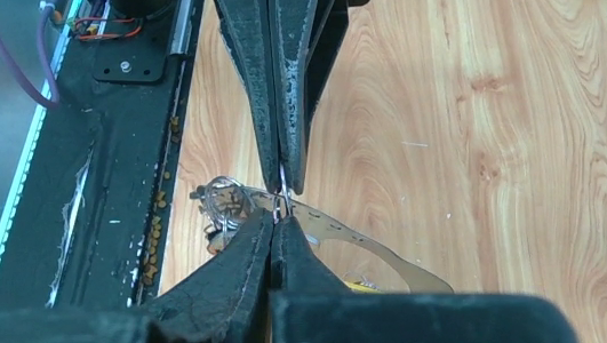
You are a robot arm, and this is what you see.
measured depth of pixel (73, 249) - 409 millimetres
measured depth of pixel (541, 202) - 418 millimetres
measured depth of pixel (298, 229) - 129 millimetres
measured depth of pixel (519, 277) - 393 millimetres
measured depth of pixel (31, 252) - 406 millimetres
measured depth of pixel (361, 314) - 34 millimetres
